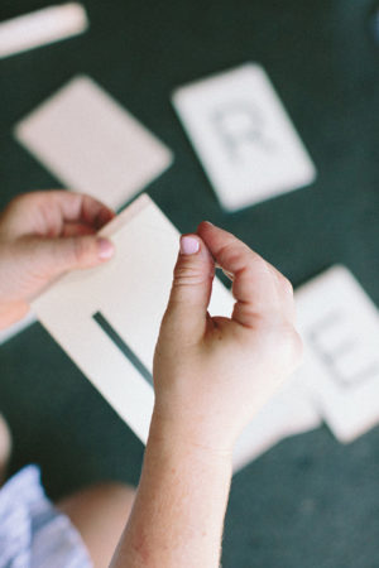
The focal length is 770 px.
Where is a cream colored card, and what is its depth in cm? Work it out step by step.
Pixel: (121, 311)
Edges: (104, 396), (144, 195)
Apparent span = sqrt((144 - 104)^2 + (396 - 195)^2) = 205 px
Physical span ≈ 13.0 cm
Distance = focal length * physical span / apparent span = 770 * 13.0 / 205 = 48.8 cm
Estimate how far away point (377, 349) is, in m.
0.659
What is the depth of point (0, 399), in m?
0.672
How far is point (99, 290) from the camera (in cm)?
48.6
